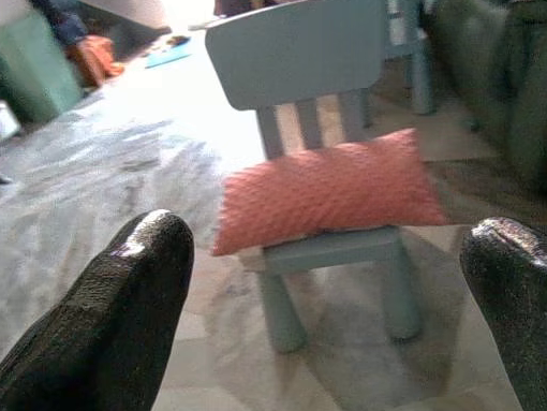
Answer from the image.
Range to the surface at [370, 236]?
About 81.7 cm
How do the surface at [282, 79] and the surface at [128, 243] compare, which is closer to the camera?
The surface at [128, 243]
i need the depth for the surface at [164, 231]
About 9.3 cm
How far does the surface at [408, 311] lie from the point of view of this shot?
About 91.3 cm
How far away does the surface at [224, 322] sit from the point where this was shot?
About 109.4 cm
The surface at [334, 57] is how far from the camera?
About 90.1 cm
